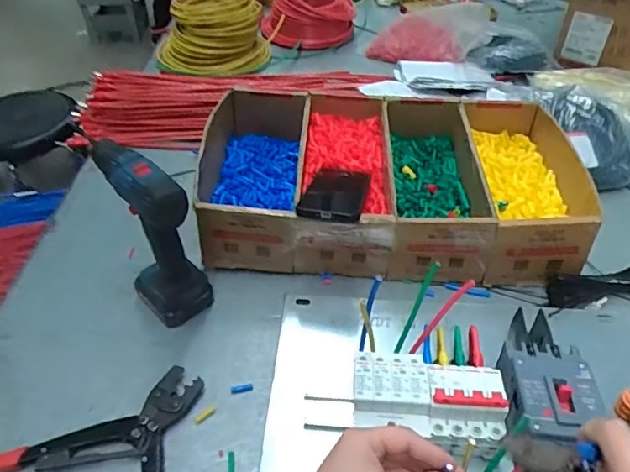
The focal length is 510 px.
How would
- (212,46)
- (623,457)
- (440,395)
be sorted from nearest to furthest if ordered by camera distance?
(623,457)
(440,395)
(212,46)

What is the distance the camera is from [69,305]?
2.115ft

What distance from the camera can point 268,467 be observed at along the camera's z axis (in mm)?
514

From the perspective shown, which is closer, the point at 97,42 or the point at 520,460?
the point at 520,460

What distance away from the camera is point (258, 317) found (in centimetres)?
64.4

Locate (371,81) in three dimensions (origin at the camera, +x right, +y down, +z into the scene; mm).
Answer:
(124, -341, 1114)

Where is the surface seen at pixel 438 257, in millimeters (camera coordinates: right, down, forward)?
(161, 28, 672)

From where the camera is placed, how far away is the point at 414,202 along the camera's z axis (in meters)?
0.768

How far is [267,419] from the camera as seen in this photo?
55.2cm

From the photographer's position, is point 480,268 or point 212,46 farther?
point 212,46

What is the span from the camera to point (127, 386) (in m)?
0.584

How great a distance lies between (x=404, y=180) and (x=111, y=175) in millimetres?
436

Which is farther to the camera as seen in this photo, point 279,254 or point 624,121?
point 624,121

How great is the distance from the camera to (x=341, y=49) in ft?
4.282

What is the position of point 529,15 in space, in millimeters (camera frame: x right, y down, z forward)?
(621, -639, 1472)

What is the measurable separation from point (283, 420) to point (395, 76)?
83.4 cm

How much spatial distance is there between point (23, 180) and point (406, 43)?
111.6 cm

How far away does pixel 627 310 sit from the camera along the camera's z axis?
0.661m

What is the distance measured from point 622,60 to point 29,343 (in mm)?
1257

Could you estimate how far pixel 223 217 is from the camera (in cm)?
64.7

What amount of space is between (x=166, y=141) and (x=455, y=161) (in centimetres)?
54.1

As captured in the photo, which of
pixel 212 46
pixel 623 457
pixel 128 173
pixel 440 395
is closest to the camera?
pixel 623 457

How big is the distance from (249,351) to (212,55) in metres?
0.807
